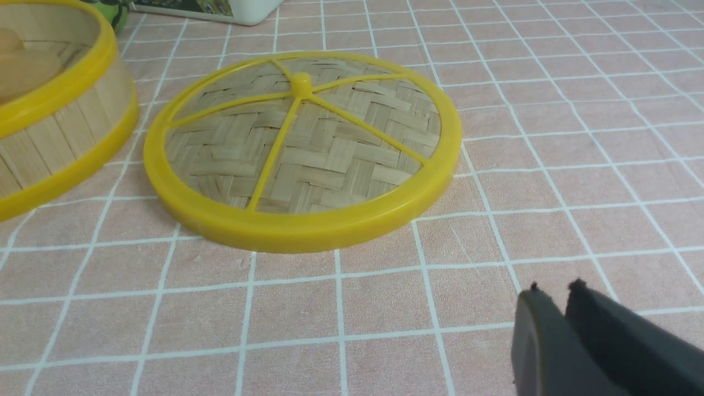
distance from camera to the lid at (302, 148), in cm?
Around 31.6 cm.

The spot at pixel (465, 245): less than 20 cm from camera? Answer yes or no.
no

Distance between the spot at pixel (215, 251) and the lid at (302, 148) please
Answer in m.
I'd say 0.083 m.

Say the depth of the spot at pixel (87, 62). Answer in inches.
It's 12.9 in away.

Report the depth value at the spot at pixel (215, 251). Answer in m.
Close to 0.292 m.

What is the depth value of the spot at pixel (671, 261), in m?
That's 0.280 m.

